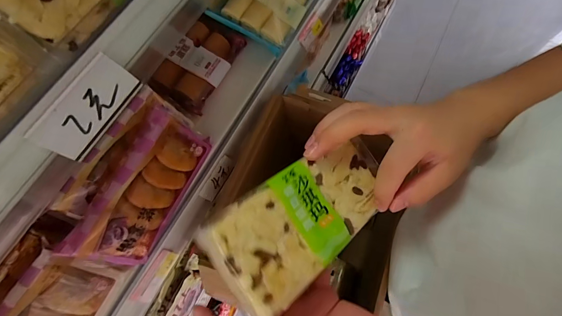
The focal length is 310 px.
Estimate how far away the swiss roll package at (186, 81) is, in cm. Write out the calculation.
Edges: (223, 26), (172, 104)
Actual span ≈ 15.5 cm
Span in the image = √((223 - 172)² + (104 - 26)²) = 93 px
Distance from the camera = focal length · actual span / span in the image = 310 · 15.5 / 93 = 51.7 cm
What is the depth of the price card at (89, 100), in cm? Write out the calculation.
Edges: (122, 66), (50, 151)
Actual span ≈ 7.7 cm
Span in the image = √((122 - 50)² + (151 - 66)²) = 111 px
Distance from the camera = focal length · actual span / span in the image = 310 · 7.7 / 111 = 21.5 cm
